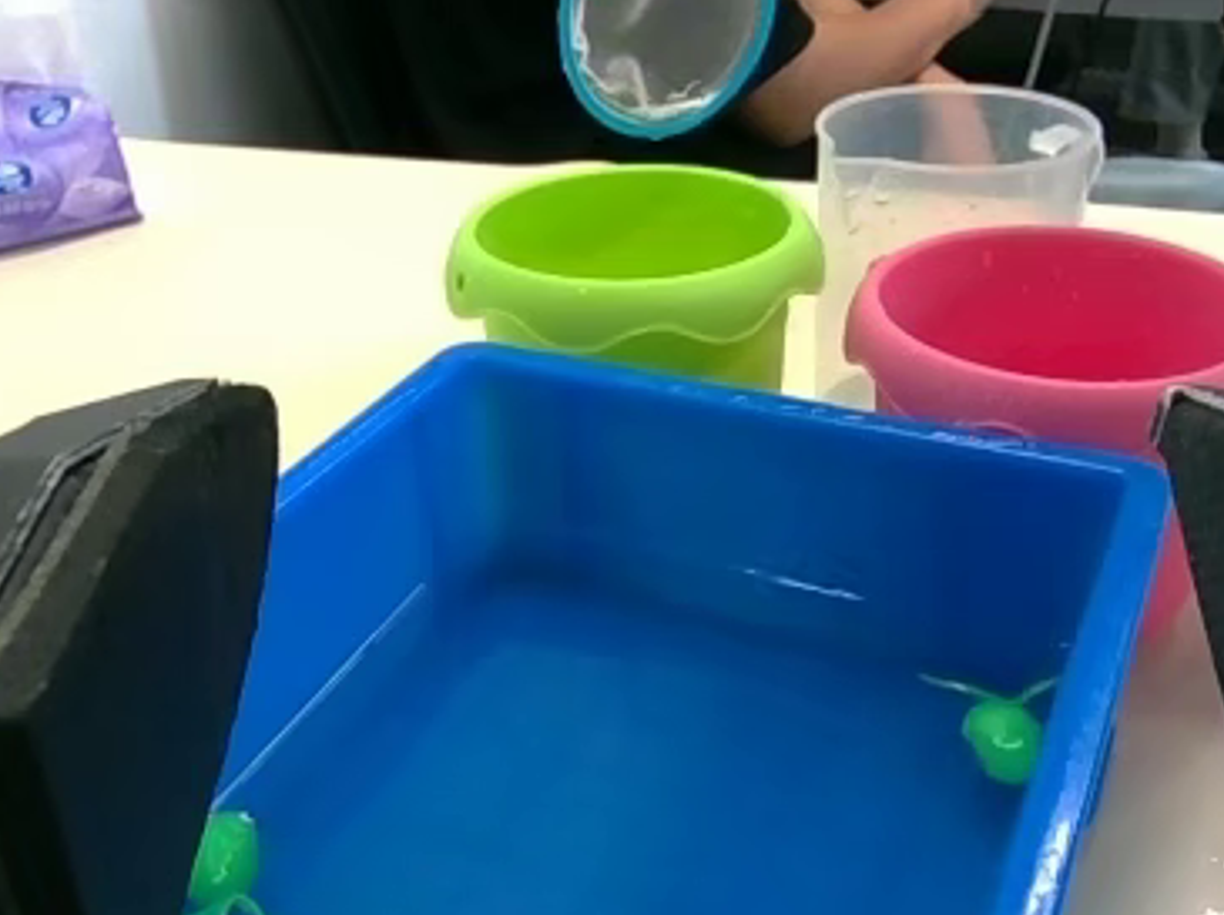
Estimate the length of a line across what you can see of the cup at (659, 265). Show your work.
True span ≈ 11.0 cm
Edge pixels: (462, 228), (804, 293)
Apparent span = √((804 - 462)² + (293 - 228)²) = 348 px
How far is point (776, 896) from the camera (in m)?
0.29
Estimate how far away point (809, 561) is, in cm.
35.0
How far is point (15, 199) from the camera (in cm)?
68.2
